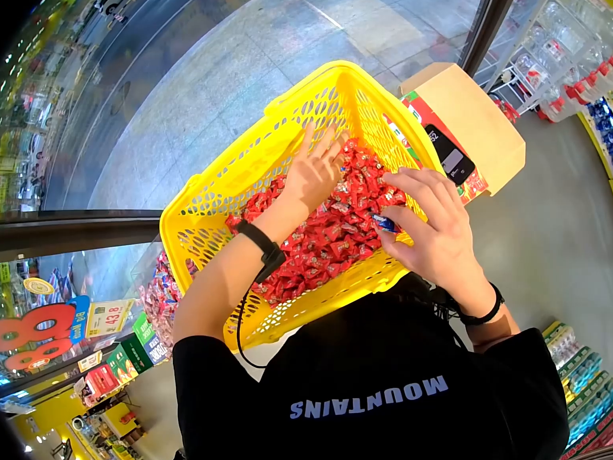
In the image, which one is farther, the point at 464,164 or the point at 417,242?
the point at 464,164

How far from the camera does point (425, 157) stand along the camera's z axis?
27.0cm

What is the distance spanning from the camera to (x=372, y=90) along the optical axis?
0.29 m

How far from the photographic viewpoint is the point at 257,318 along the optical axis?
495 millimetres

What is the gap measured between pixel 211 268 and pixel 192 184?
17.3 centimetres

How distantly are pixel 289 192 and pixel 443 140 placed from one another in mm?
377

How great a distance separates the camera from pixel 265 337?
0.36 metres

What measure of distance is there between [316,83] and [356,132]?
212 millimetres

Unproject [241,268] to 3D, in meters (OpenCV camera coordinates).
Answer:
(-0.092, 0.053, 0.331)

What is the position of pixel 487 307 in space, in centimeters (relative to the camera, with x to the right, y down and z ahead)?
(24.8, 10.7, 25.6)

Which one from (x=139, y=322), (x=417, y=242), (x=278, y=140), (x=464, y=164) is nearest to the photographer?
(x=417, y=242)

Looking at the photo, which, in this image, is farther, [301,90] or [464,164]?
[464,164]

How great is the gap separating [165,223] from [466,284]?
0.52 meters

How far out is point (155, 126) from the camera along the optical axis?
217.6cm

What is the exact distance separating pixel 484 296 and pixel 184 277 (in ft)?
1.68

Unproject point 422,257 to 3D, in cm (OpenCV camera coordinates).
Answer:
(11.7, 2.8, 22.5)

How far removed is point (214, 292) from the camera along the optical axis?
29.6 centimetres

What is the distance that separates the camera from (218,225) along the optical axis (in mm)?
558

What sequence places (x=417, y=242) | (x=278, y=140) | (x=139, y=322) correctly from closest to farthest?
(x=417, y=242)
(x=278, y=140)
(x=139, y=322)

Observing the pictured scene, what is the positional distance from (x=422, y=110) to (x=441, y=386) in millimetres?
558

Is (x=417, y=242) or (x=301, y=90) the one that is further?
(x=301, y=90)

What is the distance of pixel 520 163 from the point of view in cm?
53.9

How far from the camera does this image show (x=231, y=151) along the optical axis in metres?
0.38
